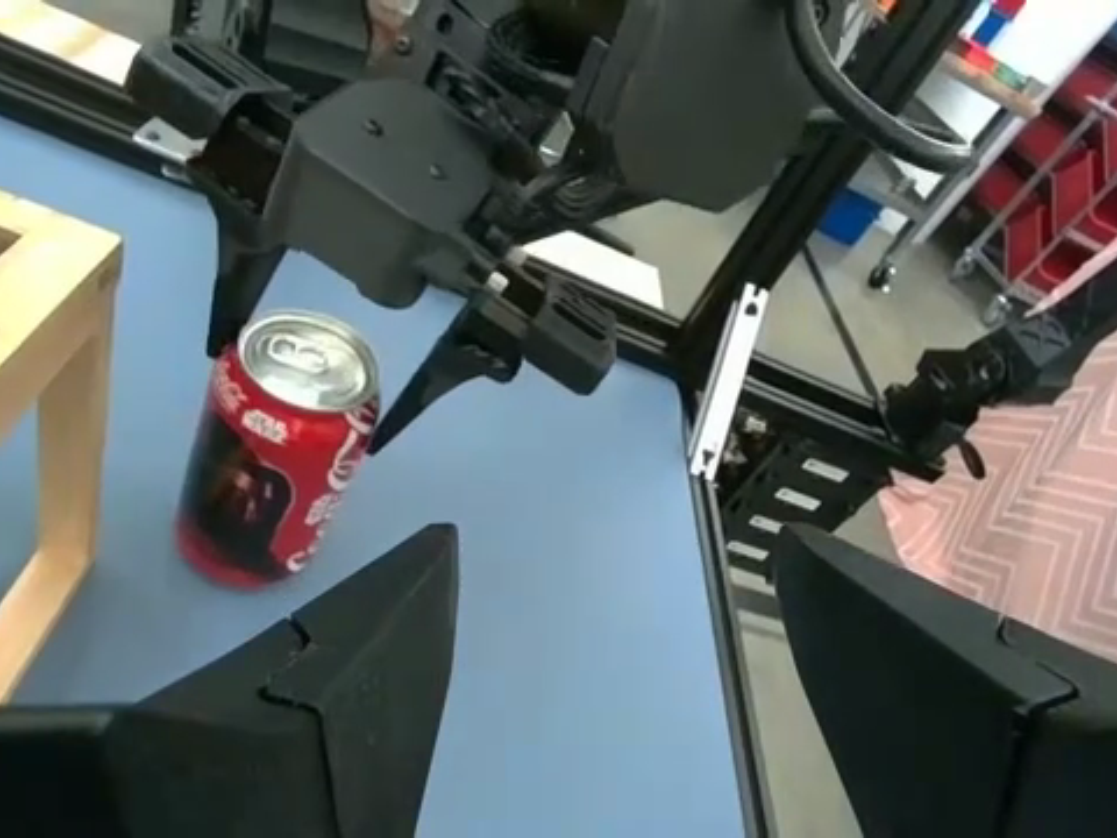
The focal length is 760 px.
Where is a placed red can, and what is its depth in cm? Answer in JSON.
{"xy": [292, 399], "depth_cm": 27.7}
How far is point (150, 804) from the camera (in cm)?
3.8
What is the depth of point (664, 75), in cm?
18.8
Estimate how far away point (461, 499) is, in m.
0.447
